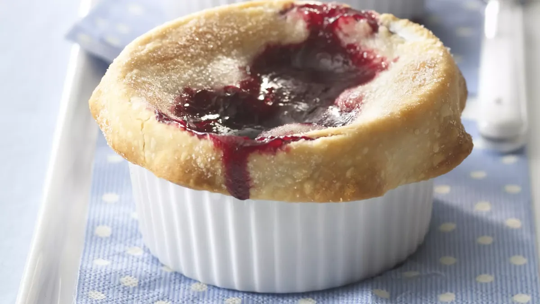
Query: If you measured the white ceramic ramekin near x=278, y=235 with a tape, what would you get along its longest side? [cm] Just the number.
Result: 8.7
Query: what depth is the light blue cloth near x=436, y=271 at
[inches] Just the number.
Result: 15.3
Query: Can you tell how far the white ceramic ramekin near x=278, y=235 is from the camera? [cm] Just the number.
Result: 36.9
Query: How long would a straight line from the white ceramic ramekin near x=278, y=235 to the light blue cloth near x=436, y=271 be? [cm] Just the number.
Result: 5.5
